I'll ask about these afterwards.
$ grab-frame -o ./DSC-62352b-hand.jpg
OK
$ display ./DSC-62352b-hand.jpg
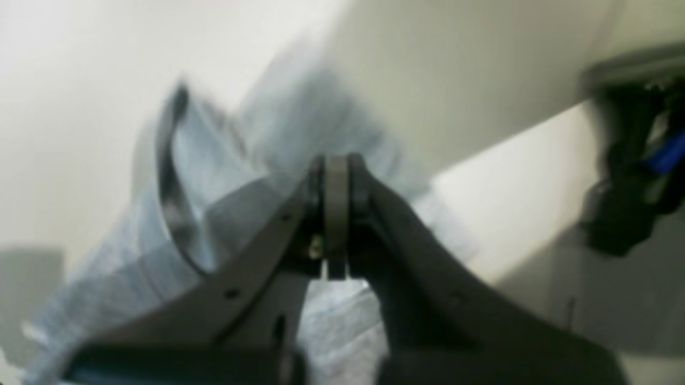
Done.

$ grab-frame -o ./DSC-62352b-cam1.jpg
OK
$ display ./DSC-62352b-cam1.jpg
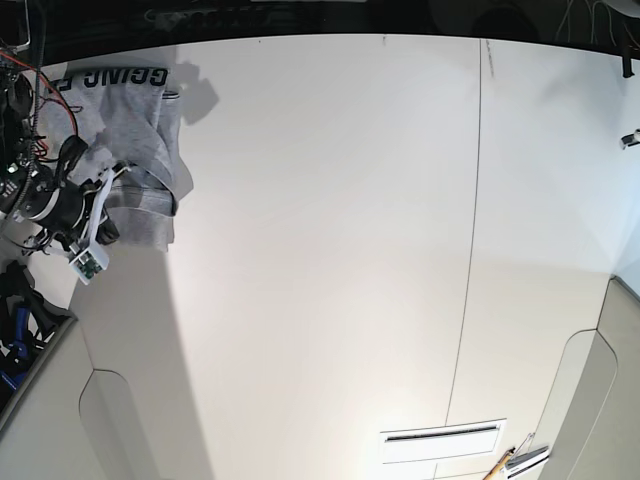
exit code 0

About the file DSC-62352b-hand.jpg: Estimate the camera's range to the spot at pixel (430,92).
Roughly 19.8 cm.
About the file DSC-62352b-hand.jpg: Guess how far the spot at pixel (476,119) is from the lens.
Roughly 21.0 cm.
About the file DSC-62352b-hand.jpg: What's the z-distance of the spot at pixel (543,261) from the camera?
Roughly 24.2 cm.
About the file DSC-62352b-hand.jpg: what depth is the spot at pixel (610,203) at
Roughly 24.0 cm.
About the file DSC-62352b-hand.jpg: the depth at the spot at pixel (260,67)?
Roughly 16.8 cm.
